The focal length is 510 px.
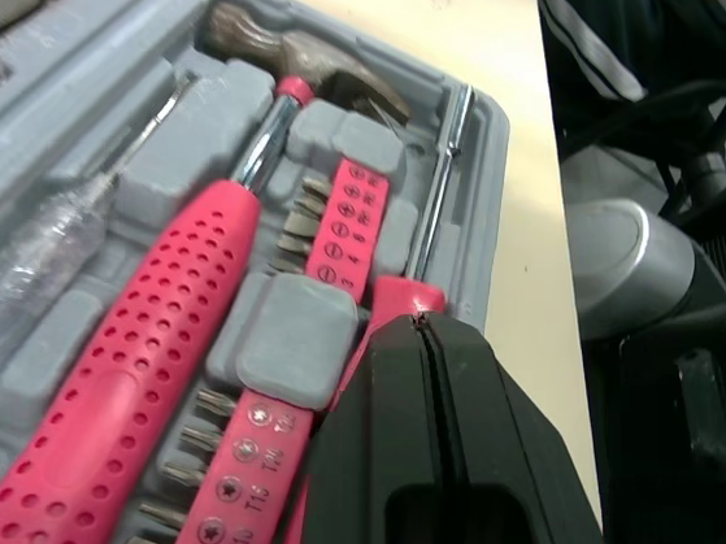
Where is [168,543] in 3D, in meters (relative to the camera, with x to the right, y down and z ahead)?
(-0.037, 0.051, 0.095)

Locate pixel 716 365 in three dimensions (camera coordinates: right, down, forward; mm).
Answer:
(147, 39, 205)

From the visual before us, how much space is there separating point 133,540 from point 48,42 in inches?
4.88

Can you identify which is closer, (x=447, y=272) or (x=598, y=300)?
(x=447, y=272)

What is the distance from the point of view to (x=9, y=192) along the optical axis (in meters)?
0.111

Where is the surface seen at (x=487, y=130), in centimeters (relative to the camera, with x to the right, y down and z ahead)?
(4.4, -5.0, 18.1)

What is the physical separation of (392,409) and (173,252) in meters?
0.075

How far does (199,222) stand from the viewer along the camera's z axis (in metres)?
0.126

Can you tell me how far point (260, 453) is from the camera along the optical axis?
101 mm

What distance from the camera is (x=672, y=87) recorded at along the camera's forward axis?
71.9 cm

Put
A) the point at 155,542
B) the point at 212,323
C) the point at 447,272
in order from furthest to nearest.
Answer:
the point at 447,272 → the point at 212,323 → the point at 155,542

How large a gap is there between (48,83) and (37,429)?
3.31 inches

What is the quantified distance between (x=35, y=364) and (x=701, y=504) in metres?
0.225

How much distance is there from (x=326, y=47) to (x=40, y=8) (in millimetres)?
84

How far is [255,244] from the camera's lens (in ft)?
0.447

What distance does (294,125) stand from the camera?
154 mm

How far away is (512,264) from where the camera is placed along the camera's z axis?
0.563 feet

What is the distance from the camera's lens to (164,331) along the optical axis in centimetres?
10.9

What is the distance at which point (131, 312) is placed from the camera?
0.357ft

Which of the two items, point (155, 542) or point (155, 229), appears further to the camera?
point (155, 229)

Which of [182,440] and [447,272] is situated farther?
[447,272]

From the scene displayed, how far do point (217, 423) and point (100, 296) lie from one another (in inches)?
1.54

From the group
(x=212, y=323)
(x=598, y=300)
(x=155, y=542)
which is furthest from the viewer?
(x=598, y=300)
